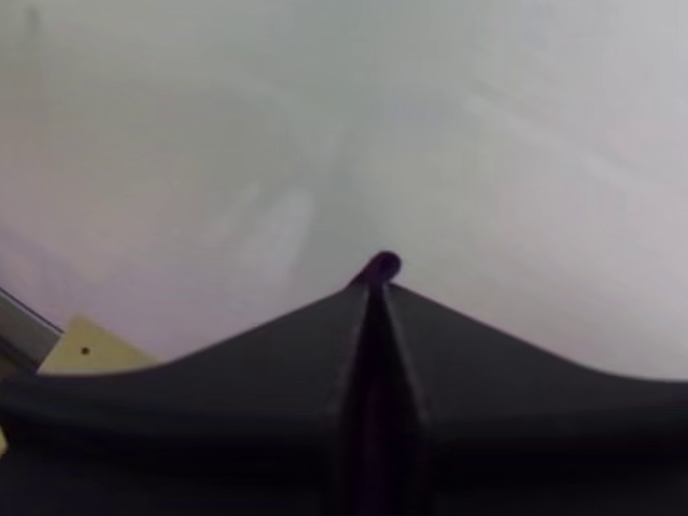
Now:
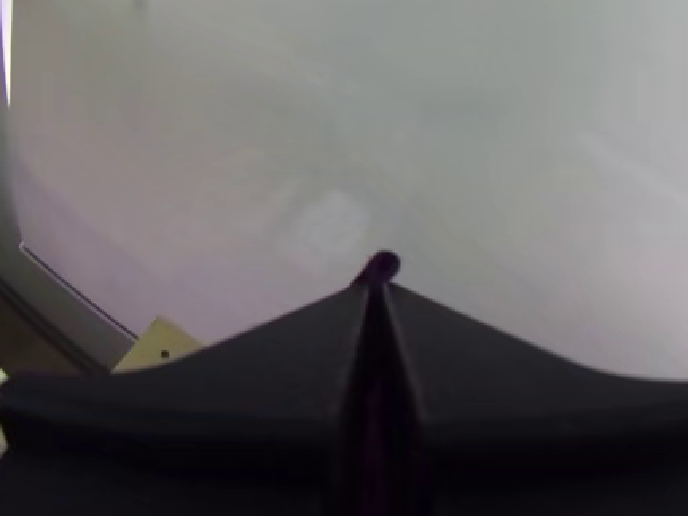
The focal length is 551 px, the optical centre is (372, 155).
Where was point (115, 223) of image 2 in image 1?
[47, 233]
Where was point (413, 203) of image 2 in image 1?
[308, 185]
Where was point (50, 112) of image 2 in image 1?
out of view
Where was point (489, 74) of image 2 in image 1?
[360, 49]
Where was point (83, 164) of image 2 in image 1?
[12, 178]
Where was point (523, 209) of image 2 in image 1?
[413, 181]
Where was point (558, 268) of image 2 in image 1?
[459, 239]
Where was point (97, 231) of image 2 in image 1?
[34, 243]
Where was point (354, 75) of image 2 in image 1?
[235, 64]
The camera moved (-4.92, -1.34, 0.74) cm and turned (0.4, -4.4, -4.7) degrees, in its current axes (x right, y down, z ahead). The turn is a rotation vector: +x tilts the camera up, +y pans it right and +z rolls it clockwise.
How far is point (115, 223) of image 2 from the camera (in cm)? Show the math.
Match in image 1: (47, 233)
Lens distortion: too large to triangulate
Depth ≈ 60.8 cm
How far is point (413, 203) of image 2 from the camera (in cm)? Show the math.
Match in image 1: (308, 185)
Lens distortion: small
Corrected for the turn = (308, 185) rotated by (-0.4, 4.4, 4.7) degrees = (348, 185)
Disparity in x = 348 - 413 = -65 px
Pixels from centre = 348 - 372 = -24 px
Depth = (focal length * move right - pixels from centre * move ahead) / disparity = (551 * (-4.92) - (-24) * 0.74) / (-65) = (-2710.92 - (-17.76)) / (-65) = -2693.16 / (-65) = 41.4 cm
